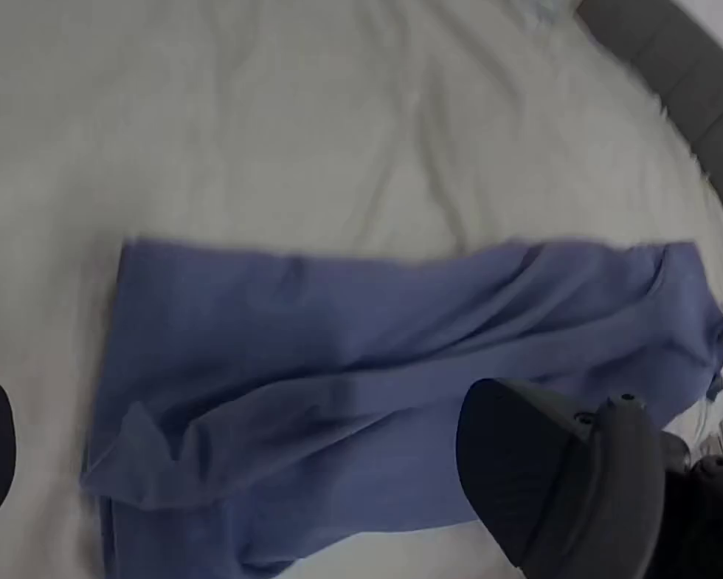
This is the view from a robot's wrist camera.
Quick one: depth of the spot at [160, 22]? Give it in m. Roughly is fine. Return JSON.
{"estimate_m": 0.23}
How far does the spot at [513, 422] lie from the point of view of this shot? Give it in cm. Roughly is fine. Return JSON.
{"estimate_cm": 8}
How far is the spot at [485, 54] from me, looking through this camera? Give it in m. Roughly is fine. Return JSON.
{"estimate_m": 0.49}
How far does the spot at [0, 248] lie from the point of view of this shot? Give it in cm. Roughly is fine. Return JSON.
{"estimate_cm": 13}
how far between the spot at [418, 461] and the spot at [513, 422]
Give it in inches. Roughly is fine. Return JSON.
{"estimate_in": 5}
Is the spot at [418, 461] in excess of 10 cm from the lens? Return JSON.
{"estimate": true}
